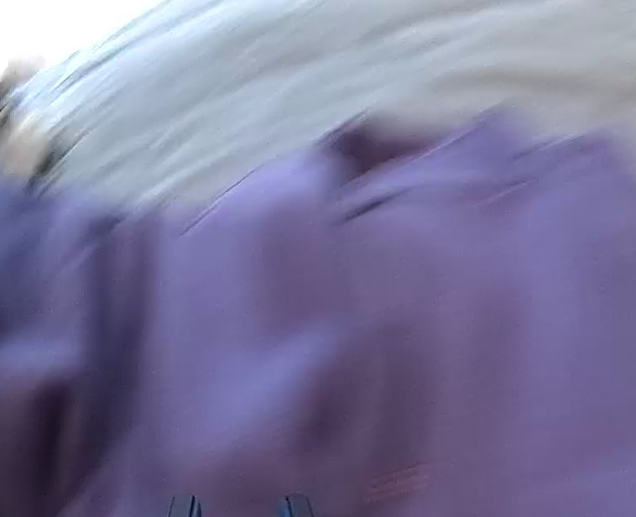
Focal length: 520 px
Q: Compare the depth of pixel (453, 9) and pixel (515, 106). Which is farther?
A: pixel (453, 9)
Q: What is the Euclidean distance between pixel (550, 161) and pixel (46, 15)? I need it in inches. Leave out the unit.
A: 51.1
Q: Give the 3D distance separating pixel (269, 86) and pixel (427, 436). I need it in inches. Leave out the unit.
A: 14.5
Q: So how far is pixel (400, 478) from pixel (453, 9)? I need it in inches. Leave out the unit.
A: 17.1
